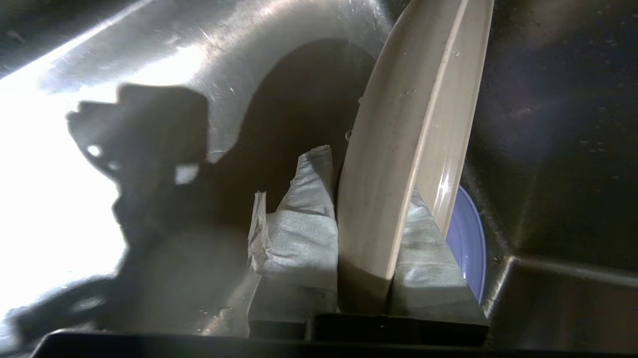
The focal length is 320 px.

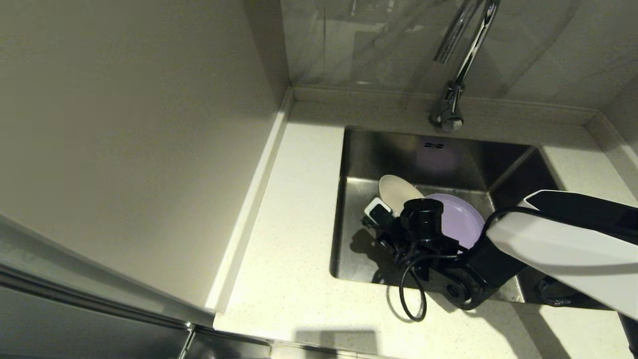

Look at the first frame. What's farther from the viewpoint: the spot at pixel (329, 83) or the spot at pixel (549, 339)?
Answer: the spot at pixel (549, 339)
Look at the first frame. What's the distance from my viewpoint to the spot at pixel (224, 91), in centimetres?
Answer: 20.8 cm
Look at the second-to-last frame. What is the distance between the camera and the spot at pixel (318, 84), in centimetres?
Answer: 24.9 cm
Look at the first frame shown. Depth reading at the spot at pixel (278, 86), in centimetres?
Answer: 22.4 cm
